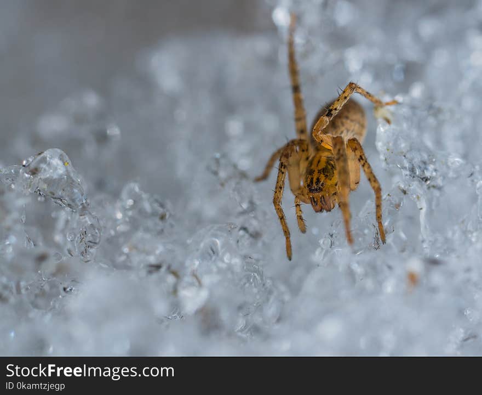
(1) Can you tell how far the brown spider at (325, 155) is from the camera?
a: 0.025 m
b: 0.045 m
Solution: b
